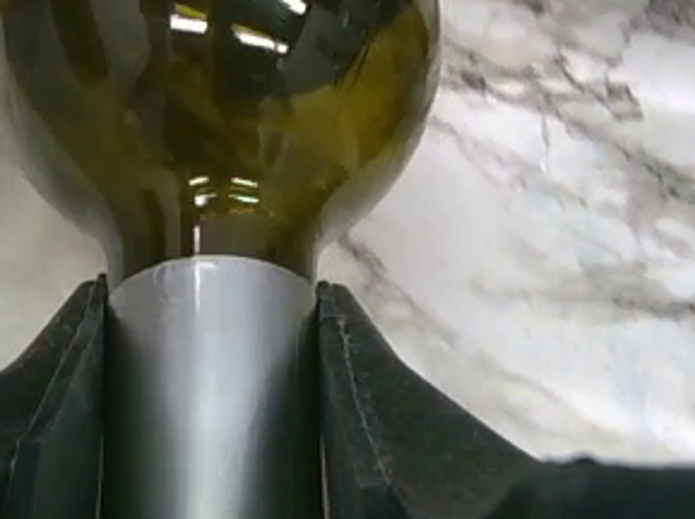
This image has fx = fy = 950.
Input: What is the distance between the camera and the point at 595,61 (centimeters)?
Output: roughly 27.6 cm
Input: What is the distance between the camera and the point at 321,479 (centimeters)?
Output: roughly 12.6 cm
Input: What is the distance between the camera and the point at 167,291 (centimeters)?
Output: roughly 12.7 cm
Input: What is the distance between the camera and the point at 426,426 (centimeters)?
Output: roughly 9.1 cm
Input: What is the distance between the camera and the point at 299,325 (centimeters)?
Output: roughly 13.2 cm
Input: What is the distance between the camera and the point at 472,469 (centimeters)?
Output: roughly 8.0 cm
